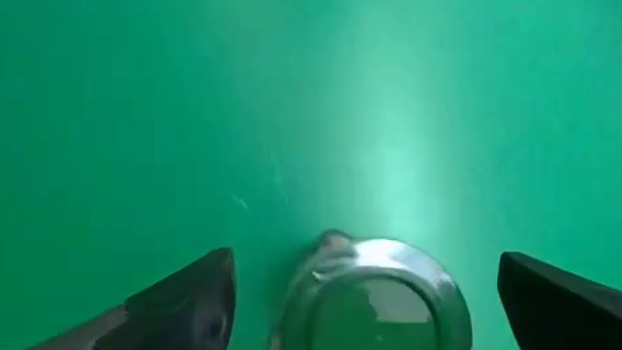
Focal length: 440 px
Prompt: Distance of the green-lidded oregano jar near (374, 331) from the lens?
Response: About 9.6 centimeters.

